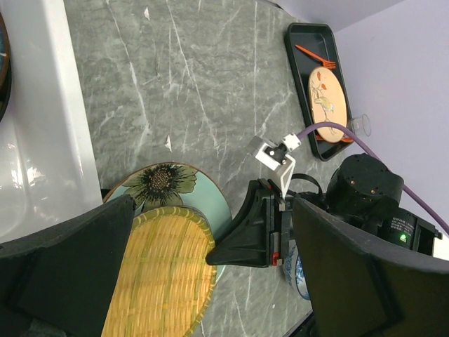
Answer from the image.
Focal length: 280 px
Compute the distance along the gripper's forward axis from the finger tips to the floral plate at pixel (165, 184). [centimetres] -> 12.5 cm.
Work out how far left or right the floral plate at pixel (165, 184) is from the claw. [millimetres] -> 68 mm left.
